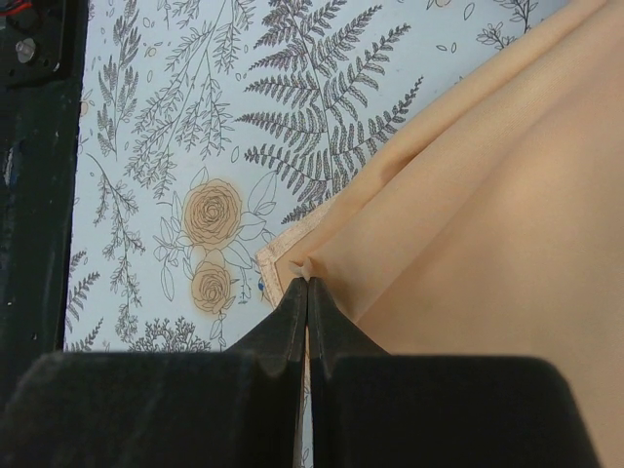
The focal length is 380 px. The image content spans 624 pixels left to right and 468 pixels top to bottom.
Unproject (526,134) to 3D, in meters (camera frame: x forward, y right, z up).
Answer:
(0.143, 0.081, 0.039)

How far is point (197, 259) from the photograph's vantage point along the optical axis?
0.708 feet

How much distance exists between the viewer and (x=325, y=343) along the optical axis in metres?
0.083

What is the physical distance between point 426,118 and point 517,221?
0.176 feet

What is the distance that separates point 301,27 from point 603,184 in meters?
0.162

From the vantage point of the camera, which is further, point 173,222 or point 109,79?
point 109,79

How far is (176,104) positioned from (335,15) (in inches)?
4.22

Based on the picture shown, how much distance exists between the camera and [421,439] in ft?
0.095

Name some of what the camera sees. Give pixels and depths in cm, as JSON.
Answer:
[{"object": "napkin", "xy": [487, 196], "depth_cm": 15.1}]

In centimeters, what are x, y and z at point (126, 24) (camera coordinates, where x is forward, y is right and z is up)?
(25.9, -12.7, 14.6)

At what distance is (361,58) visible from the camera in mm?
192

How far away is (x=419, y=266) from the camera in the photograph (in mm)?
160

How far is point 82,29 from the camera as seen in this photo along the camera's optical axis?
0.903ft

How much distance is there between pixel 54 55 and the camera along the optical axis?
275mm

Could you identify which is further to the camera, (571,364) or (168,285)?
(168,285)

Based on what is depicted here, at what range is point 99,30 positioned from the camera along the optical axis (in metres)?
0.268

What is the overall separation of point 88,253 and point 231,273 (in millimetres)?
112
